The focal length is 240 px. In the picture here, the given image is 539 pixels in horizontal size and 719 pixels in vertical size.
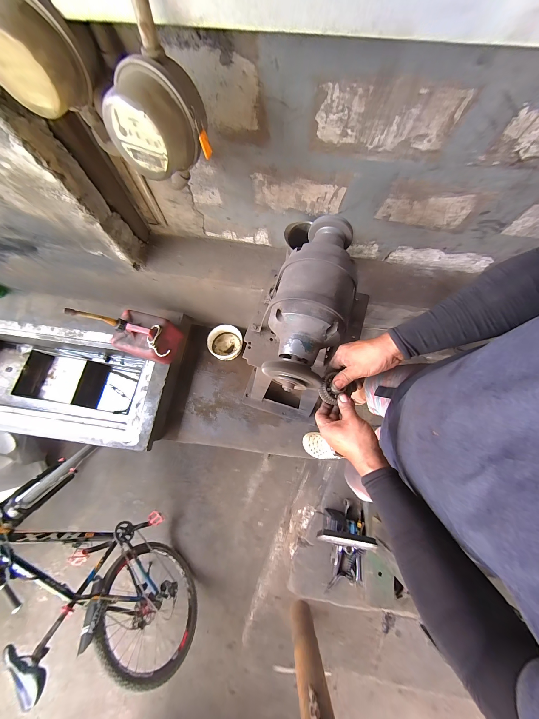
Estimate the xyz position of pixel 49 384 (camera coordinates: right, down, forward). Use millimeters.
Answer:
(-1336, 154, 1478)

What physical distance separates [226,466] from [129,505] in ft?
2.641

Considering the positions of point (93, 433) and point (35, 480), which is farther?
point (35, 480)

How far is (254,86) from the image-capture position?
559 millimetres

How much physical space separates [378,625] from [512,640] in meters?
2.140

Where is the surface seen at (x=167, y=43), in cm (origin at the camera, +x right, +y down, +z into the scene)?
(-21.5, -66.3, 51.1)

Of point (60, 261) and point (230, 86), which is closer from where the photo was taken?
point (230, 86)

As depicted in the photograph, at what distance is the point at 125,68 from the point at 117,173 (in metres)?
0.463

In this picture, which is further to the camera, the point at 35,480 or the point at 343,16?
the point at 35,480

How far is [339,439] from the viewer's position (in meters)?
0.433

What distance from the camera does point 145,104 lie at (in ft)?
1.405

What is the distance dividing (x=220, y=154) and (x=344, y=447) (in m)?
0.846

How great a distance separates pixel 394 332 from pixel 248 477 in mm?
1915

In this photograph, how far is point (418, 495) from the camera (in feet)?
1.214

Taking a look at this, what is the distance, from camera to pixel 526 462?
8.26 inches

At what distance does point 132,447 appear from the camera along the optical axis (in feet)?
3.907

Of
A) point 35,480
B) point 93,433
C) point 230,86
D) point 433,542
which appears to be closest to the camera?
point 433,542

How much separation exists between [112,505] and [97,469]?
0.306 metres

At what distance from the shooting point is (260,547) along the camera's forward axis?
1.870 metres

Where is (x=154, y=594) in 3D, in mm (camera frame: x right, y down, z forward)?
(-712, 1457, 1513)

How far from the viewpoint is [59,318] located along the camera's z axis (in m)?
1.376

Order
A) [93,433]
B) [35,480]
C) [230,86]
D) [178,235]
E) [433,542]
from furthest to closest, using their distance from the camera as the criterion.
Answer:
[35,480]
[93,433]
[178,235]
[230,86]
[433,542]

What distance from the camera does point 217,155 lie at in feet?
2.329
